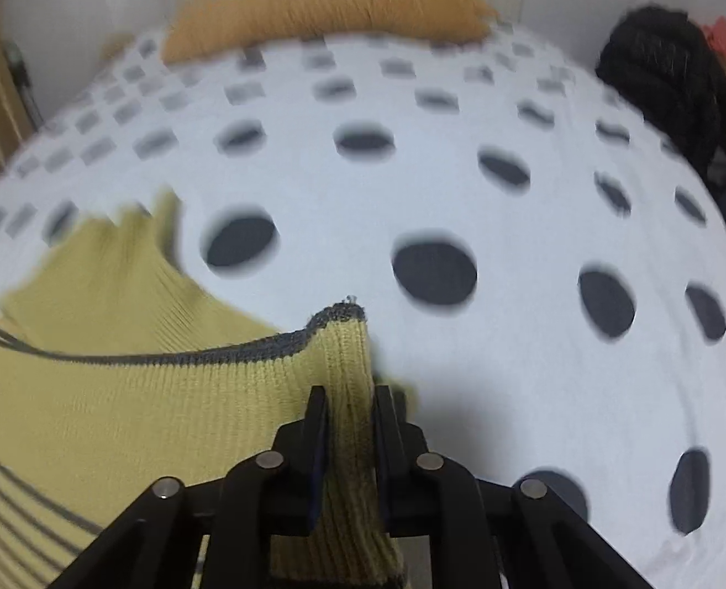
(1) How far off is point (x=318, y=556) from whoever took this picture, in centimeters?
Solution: 9cm
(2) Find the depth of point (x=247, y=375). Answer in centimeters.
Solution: 16cm
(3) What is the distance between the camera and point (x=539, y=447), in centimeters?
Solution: 15cm
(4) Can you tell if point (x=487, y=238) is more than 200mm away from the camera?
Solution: Yes
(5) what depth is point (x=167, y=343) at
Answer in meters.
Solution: 0.18m
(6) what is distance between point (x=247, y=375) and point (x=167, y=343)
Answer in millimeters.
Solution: 60mm
